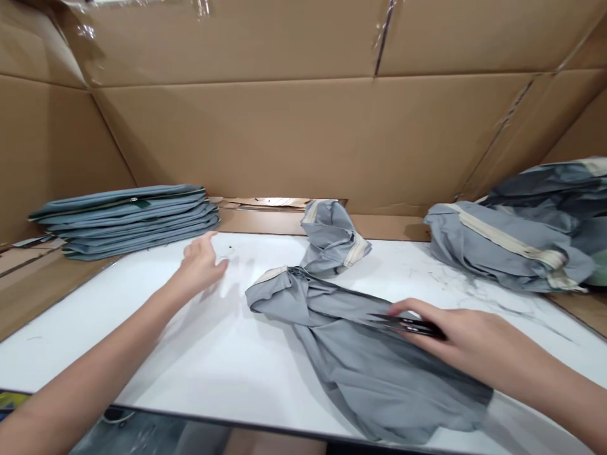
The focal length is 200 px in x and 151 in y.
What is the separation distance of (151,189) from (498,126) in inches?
32.62

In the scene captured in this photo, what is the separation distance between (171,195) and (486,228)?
0.734 m

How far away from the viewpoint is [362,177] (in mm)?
589

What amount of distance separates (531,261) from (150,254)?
75.8cm

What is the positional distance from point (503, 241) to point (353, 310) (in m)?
0.390

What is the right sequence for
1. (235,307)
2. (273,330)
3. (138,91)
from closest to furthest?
1. (273,330)
2. (235,307)
3. (138,91)

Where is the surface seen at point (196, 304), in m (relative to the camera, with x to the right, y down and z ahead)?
(-0.176, 0.168, 0.309)

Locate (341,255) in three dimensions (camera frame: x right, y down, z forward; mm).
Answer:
(63, 63, 351)

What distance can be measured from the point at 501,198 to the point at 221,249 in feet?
2.370

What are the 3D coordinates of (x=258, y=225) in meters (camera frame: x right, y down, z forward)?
(-0.137, -0.007, 0.579)

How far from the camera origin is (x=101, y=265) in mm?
379

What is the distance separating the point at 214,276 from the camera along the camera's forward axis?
0.914 feet

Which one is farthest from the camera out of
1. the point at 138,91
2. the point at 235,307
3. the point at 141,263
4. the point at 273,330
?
the point at 138,91

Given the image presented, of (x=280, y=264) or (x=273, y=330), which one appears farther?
(x=280, y=264)

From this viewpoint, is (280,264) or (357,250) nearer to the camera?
(357,250)

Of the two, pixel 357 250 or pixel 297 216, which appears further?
pixel 297 216

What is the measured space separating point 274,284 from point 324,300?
0.257ft

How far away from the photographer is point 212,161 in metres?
0.619

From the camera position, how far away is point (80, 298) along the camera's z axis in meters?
0.310

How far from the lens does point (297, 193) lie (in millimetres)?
645

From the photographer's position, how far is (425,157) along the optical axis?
1.829 feet

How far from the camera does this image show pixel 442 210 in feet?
1.662

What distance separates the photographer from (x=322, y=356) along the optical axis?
0.220 meters
